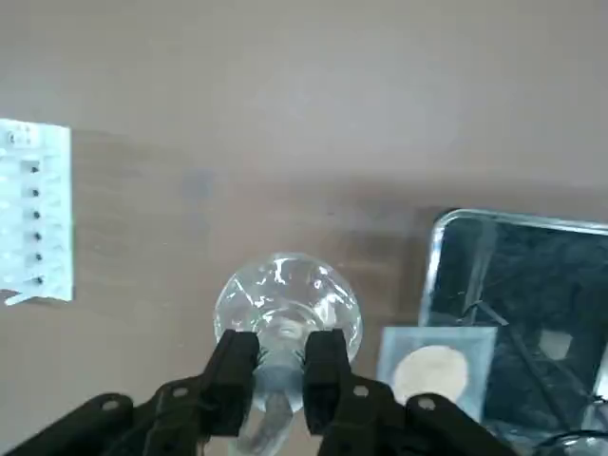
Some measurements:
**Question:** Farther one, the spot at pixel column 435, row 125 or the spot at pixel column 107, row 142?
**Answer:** spot at pixel column 107, row 142

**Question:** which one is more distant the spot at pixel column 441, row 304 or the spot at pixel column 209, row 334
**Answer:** spot at pixel column 209, row 334

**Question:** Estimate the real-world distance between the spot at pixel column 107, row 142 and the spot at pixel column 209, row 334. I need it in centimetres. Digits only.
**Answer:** 25.9

